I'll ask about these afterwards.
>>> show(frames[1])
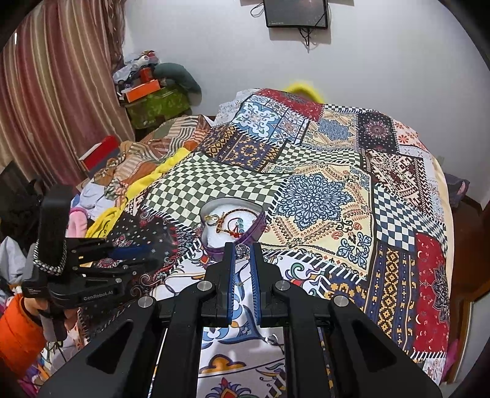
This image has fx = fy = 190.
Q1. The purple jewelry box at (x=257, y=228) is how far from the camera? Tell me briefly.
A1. It's roughly 10.4 inches from the lens.

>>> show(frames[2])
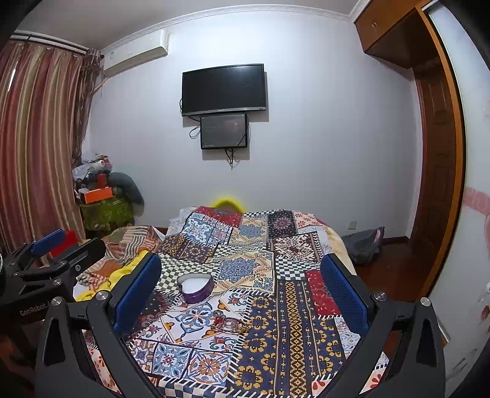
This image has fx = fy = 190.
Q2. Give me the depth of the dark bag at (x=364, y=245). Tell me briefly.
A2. 52.9 inches from the camera.

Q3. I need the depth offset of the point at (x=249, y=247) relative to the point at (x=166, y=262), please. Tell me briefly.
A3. by 5.0 inches

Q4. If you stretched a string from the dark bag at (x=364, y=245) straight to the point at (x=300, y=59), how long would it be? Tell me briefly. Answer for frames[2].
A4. Looks like 68.9 inches.

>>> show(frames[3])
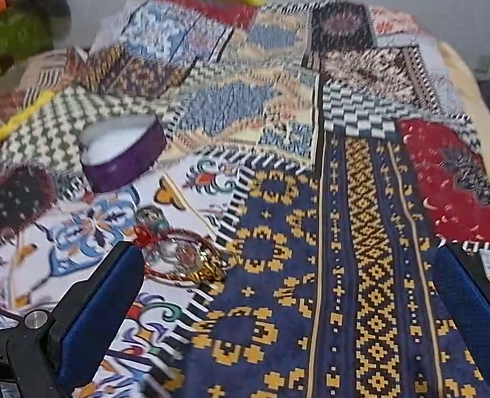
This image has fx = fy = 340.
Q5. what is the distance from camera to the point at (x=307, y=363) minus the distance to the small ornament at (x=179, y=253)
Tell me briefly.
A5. Around -2.9 inches, I think.

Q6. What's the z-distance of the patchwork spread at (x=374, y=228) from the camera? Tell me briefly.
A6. Roughly 9.8 inches.

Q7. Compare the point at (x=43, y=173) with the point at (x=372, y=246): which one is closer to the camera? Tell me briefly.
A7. Closer: the point at (x=372, y=246)

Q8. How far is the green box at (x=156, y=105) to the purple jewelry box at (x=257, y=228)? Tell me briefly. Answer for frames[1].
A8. I'd say 58.3 inches.

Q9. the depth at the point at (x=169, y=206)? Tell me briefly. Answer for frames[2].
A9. Close to 70.5 inches.

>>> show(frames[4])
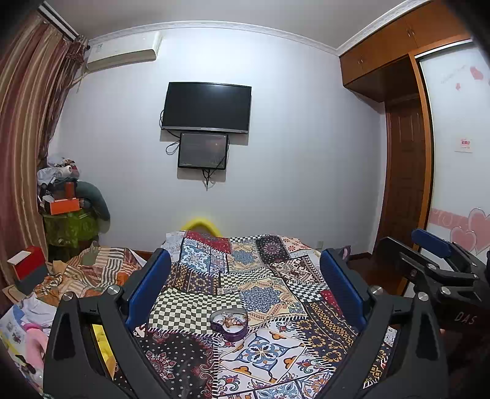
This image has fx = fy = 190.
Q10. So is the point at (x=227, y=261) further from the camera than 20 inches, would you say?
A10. yes

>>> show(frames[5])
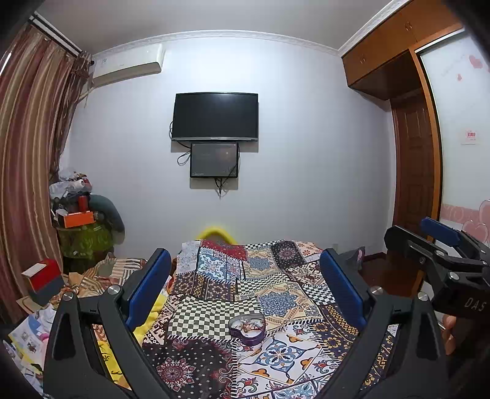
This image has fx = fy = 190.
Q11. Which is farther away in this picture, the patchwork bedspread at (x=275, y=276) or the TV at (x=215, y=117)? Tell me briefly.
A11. The TV is the more distant one.

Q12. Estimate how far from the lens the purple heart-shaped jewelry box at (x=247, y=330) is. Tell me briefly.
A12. I'd say 15.4 inches.

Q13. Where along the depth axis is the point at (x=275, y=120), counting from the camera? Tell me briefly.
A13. I'd estimate 62.8 inches.

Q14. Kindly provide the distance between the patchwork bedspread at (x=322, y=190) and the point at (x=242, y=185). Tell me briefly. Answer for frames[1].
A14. About 5.8 inches, straight-line.

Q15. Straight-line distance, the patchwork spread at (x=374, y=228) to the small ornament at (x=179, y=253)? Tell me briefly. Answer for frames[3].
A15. That's roughly 5.6 inches.

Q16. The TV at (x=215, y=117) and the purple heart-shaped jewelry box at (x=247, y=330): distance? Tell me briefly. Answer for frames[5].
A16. It's about 59.1 inches.

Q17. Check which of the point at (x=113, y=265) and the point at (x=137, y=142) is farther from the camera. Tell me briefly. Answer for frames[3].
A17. The point at (x=137, y=142) is deeper.

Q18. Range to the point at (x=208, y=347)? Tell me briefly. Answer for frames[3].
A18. 5.9 inches or so.

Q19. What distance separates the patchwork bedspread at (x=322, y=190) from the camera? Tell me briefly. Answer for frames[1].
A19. 12.4 inches from the camera.

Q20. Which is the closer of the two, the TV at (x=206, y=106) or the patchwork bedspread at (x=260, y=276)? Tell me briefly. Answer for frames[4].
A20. The patchwork bedspread is closer to the camera.

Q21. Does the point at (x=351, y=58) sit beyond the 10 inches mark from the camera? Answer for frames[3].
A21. yes

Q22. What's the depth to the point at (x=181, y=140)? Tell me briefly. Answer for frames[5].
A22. It's 57.6 inches away.

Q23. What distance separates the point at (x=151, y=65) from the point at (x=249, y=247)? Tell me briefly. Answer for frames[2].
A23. Roughly 78.4 inches in a straight line.

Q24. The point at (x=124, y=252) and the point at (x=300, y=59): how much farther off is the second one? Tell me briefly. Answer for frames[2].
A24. 11.1 inches, approximately.

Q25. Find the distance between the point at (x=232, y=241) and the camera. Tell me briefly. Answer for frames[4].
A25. 42.1 inches, roughly.

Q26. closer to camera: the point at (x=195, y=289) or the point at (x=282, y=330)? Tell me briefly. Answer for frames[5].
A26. Pretty sure it's the point at (x=282, y=330).

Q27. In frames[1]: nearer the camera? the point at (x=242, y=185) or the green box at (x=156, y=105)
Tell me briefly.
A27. The point at (x=242, y=185) is nearer.

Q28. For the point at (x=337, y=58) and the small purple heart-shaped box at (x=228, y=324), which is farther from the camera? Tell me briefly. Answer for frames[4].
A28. Probably the point at (x=337, y=58).

